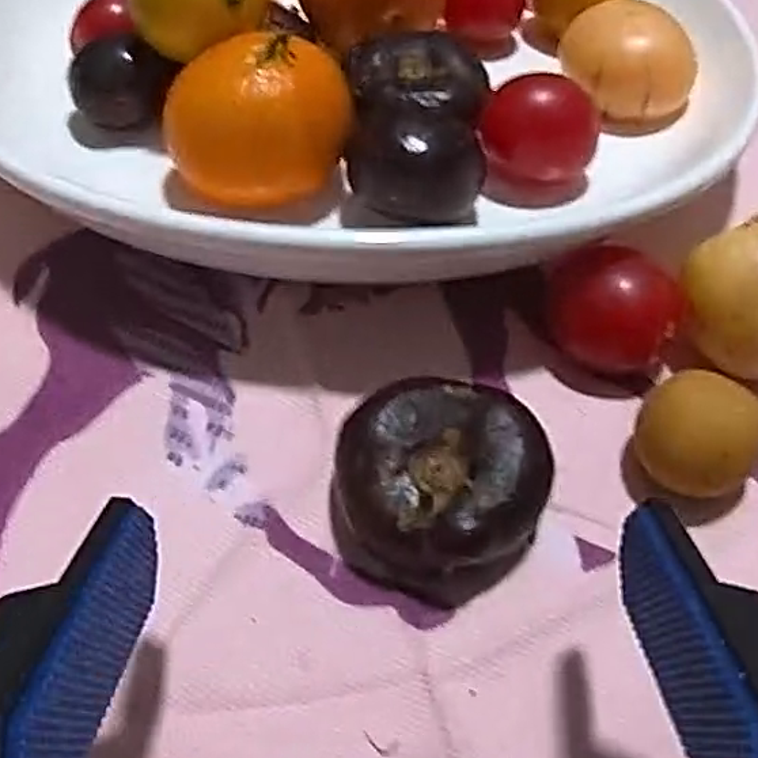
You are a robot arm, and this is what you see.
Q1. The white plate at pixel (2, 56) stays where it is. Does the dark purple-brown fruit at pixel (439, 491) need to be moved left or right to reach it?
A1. Left.

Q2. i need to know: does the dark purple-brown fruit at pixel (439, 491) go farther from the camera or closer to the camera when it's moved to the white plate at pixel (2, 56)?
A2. Farther.

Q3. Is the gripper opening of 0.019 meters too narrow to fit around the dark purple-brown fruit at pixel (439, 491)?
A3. Yes.

